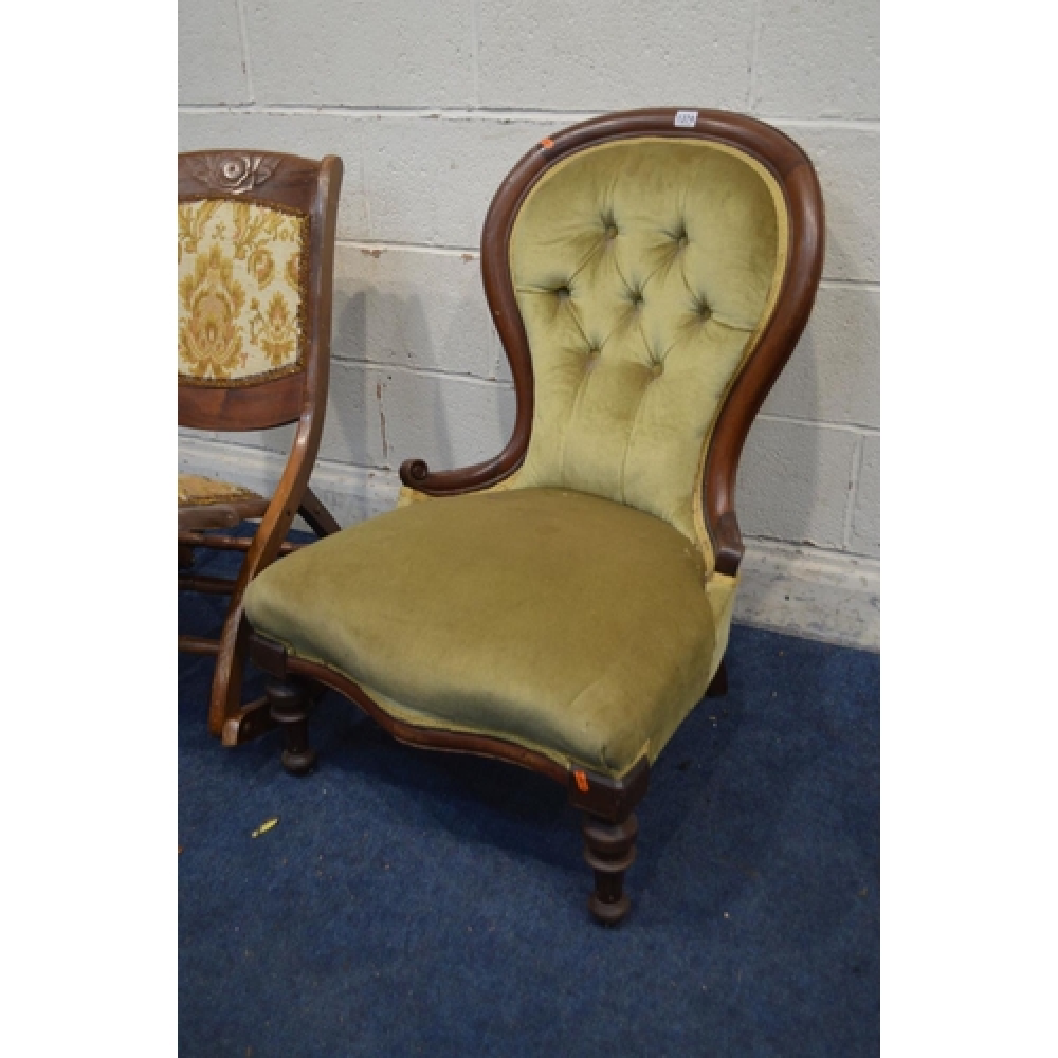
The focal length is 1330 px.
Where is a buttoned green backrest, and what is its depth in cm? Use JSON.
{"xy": [642, 314], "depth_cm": 170.2}
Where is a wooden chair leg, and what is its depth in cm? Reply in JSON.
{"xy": [610, 864], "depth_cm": 145.1}
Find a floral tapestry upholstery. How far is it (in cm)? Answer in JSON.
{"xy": [240, 290], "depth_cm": 188.6}
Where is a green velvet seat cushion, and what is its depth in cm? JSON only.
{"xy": [508, 621], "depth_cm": 143.9}
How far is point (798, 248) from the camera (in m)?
1.567
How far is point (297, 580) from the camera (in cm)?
156.4
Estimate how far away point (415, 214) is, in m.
2.026
